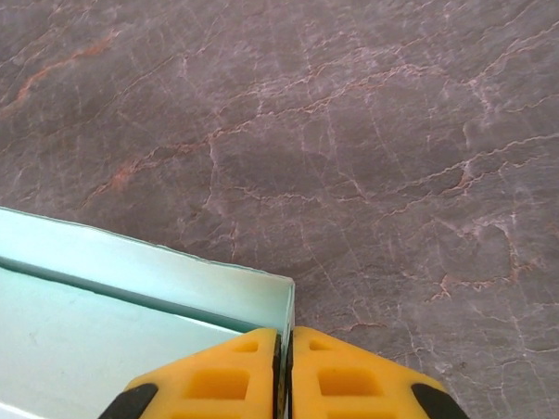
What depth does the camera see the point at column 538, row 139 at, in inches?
6.8 in
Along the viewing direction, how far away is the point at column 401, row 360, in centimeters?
16.9 cm
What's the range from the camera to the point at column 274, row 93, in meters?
0.211 m
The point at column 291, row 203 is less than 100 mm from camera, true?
nope
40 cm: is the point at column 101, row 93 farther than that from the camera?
nope
